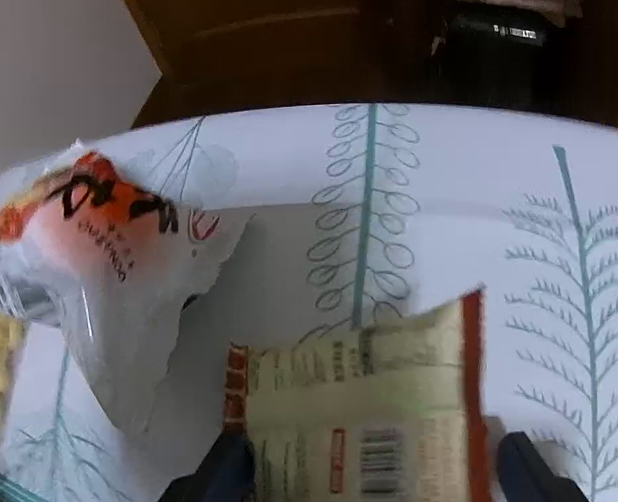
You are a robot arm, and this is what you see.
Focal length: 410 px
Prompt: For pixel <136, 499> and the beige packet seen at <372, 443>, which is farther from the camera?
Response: The more distant is pixel <136, 499>.

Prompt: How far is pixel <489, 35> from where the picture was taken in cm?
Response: Its depth is about 65.7 centimetres.

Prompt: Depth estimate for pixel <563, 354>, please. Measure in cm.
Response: Roughly 11.1 centimetres.

